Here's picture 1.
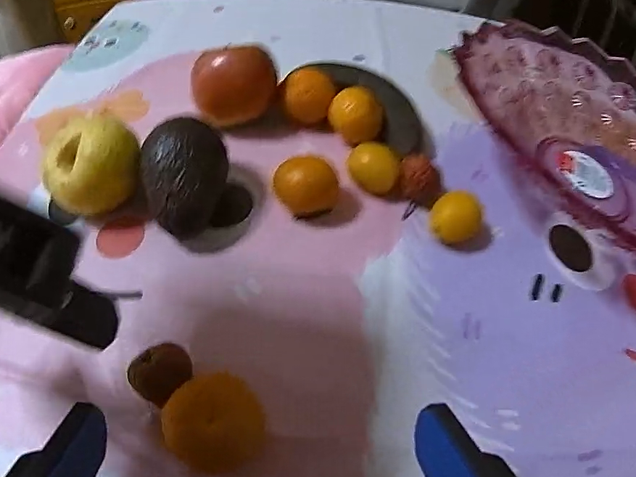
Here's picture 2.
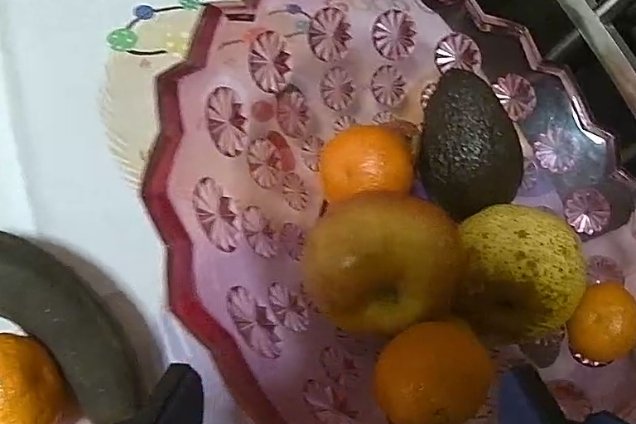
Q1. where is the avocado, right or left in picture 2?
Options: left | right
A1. right

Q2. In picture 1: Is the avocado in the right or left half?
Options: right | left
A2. left

